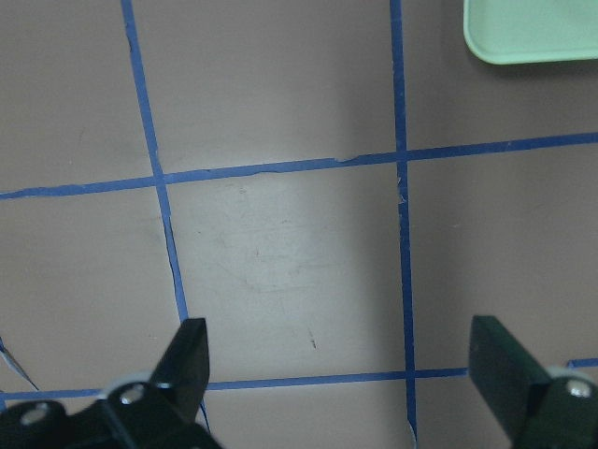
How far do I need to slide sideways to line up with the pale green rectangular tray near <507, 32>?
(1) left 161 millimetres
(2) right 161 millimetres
2
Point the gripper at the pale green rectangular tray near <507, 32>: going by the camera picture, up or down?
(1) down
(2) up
2
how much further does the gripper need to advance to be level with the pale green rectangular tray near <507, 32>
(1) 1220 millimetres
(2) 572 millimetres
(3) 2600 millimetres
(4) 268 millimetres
4
